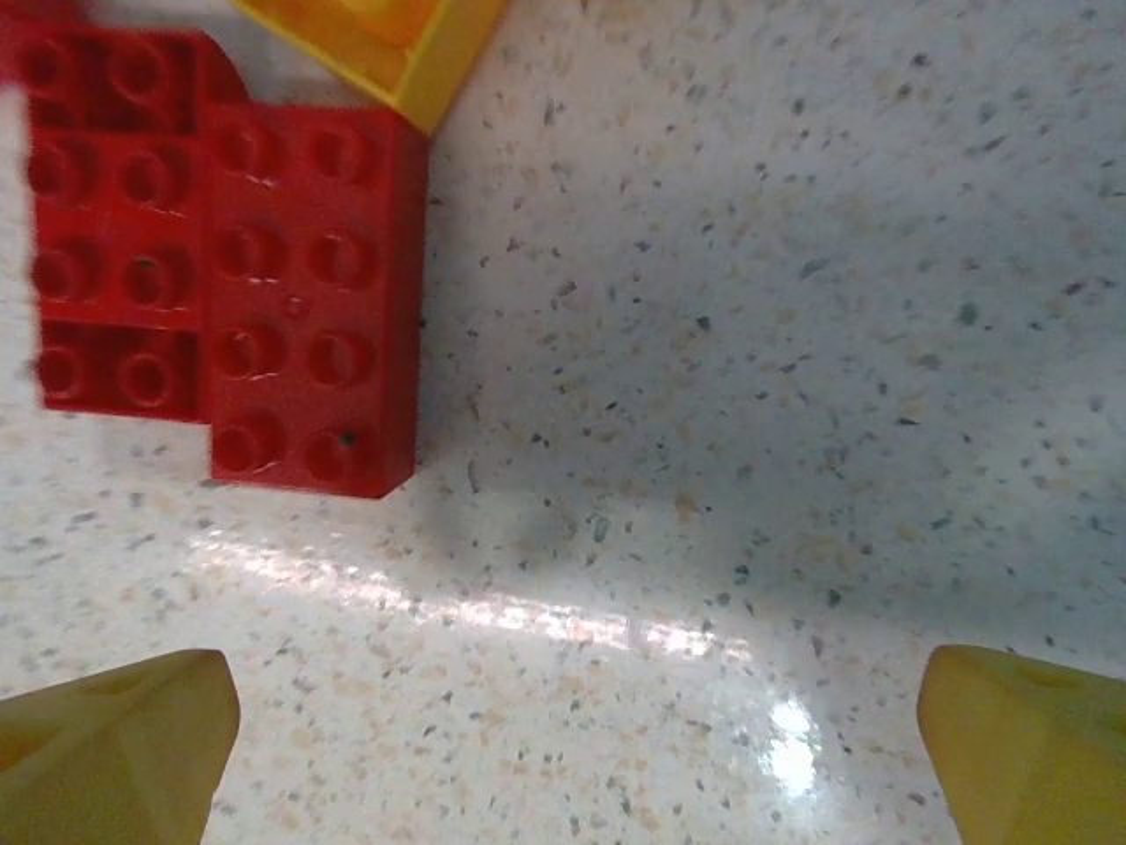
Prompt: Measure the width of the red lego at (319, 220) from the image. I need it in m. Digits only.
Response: 0.034

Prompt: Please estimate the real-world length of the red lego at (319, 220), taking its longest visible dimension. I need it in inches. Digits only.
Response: 2.4

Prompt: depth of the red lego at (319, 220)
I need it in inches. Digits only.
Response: 4.4

